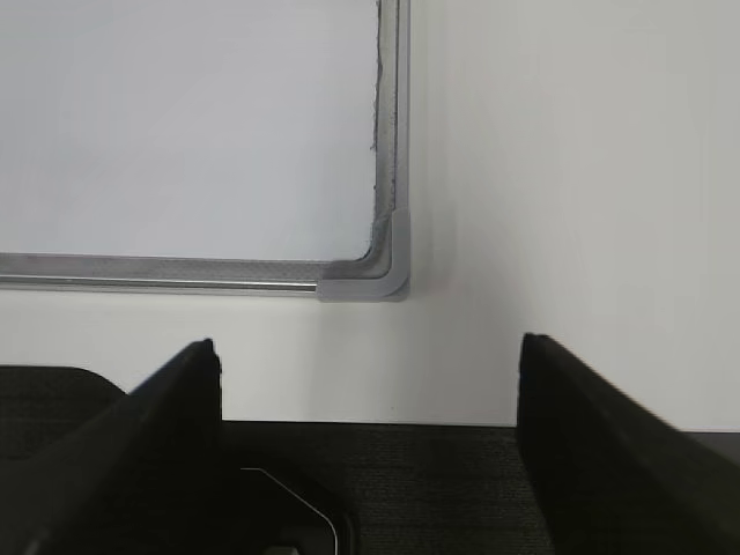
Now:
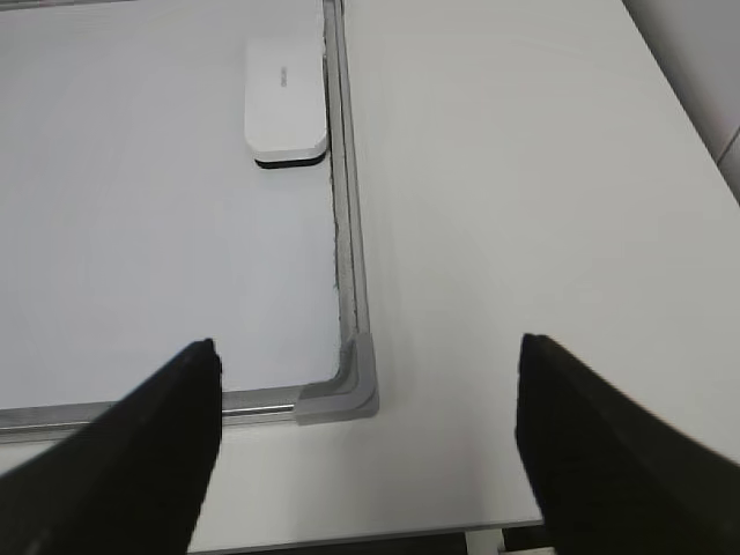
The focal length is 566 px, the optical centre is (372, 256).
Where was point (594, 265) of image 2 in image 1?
[686, 148]
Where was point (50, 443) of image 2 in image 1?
[54, 293]
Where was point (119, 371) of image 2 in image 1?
[125, 222]
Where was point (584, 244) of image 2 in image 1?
[679, 120]
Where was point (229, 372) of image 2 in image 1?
[247, 237]
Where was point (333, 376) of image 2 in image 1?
[363, 255]
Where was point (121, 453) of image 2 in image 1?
on the gripper
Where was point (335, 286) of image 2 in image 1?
[373, 147]
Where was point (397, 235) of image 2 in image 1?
[452, 85]
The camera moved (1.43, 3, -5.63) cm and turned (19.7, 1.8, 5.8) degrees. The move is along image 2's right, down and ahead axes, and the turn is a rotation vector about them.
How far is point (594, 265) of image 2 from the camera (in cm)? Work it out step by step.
In image 1: (686, 148)
Lens distortion: small
Corrected for the turn = (686, 148) rotated by (-19.7, -1.8, -5.8) degrees = (656, 315)
Parallax in x = 656 - 594 = 62 px
Pixels from centre = 656 - 372 = 284 px
Depth = (focal length · move right - pixels from centre · move ahead) / parallax = (566 · 1.43 - 284 · (-5.63)) / 62 = (809.38 - (-1598.92)) / 62 = 2408.3 / 62 = 38.8 cm
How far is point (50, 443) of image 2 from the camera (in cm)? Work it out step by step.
In image 1: (54, 293)
Lens distortion: small
Corrected for the turn = (54, 293) rotated by (-19.7, -1.8, -5.8) degrees = (13, 543)
Parallax in y = 543 - 443 = 100 px
Pixels from centre = 543 - 256 = 287 px
Depth = (focal length · move down - pixels from centre · move ahead) / parallax = (566 · 3 - 287 · (-5.63)) / 100 = (1698 - (-1615.81)) / 100 = 3313.81 / 100 = 33.1 cm
